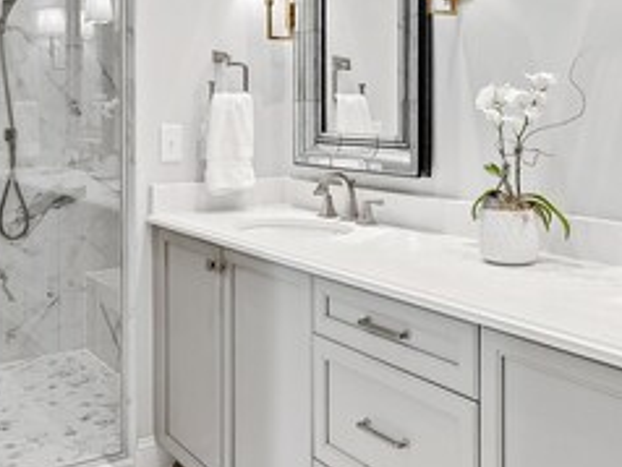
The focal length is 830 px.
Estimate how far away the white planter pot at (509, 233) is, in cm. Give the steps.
Endpoints: (478, 237), (541, 237)
Physical size ≈ 14.4 cm
Size in the image = 541 − 478 = 63 px
Distance = focal length × physical size ÷ size in the image = 830 × 14.4 ÷ 63 = 189.7 cm
